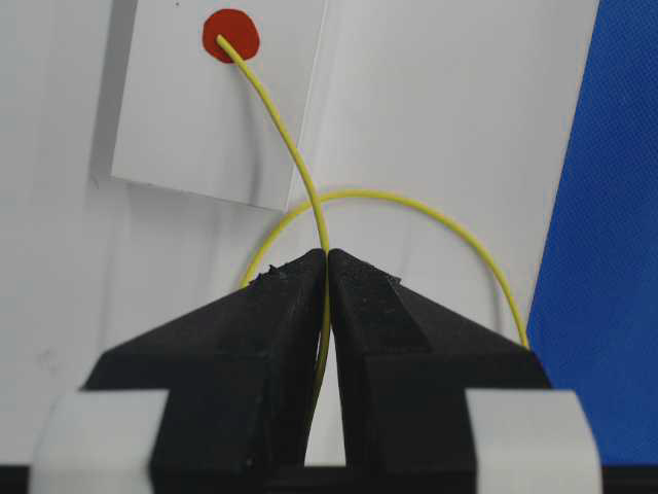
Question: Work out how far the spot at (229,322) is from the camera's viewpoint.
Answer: 92 mm

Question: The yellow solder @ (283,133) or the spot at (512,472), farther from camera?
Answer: the yellow solder @ (283,133)

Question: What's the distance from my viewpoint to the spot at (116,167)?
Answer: 196 mm

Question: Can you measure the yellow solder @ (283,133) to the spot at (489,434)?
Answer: 128 mm

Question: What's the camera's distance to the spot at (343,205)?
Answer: 217 mm

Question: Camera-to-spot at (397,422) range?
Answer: 67 mm

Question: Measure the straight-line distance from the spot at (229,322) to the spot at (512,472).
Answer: 44 mm

